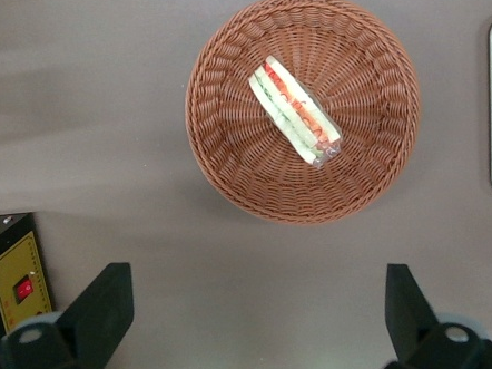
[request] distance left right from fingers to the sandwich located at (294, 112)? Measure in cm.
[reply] right: 1.4 centimeters
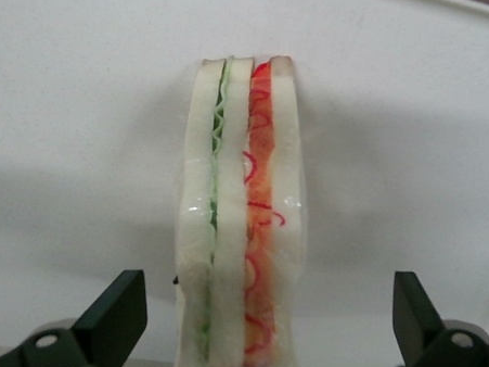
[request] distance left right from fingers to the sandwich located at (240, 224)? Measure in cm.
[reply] left: 1.1 centimeters
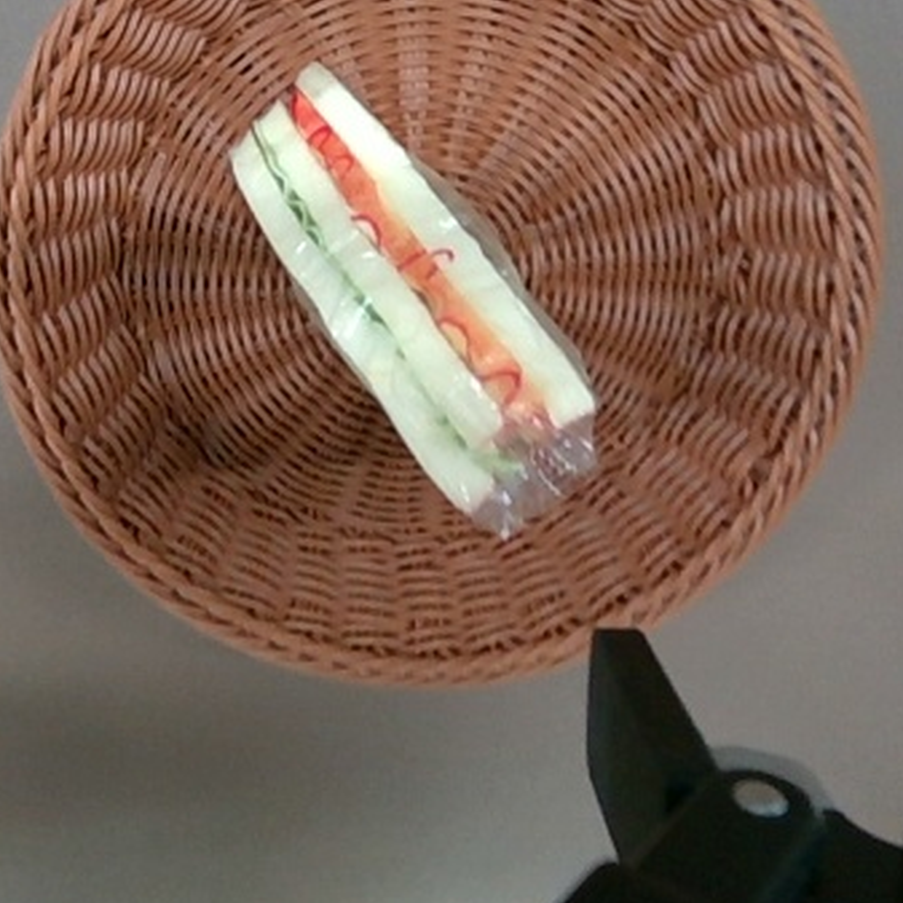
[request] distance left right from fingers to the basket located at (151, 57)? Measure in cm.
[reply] left: 5.8 centimeters
